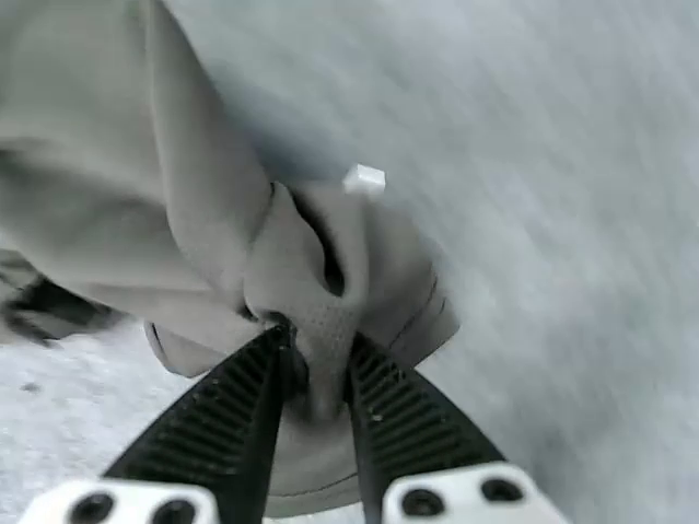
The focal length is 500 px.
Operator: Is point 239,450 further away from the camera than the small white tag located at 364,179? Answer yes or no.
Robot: no
